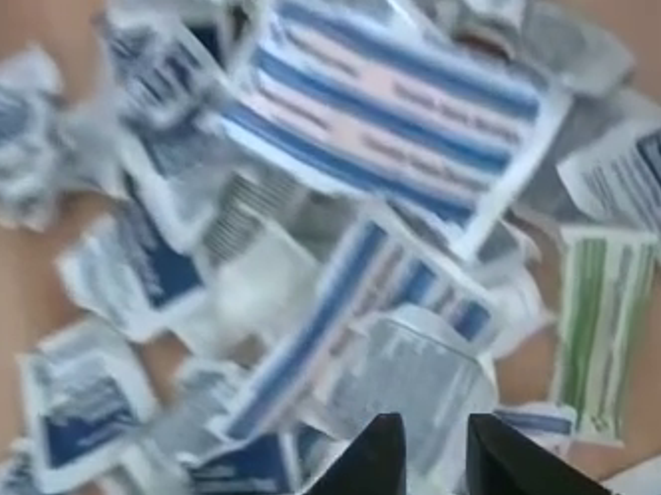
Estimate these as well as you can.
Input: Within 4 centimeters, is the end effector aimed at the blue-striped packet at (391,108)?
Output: no
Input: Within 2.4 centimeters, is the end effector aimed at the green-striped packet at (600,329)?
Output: no
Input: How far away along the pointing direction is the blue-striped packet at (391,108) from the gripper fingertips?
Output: 9.4 centimeters
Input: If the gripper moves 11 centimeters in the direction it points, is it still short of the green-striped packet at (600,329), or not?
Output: no
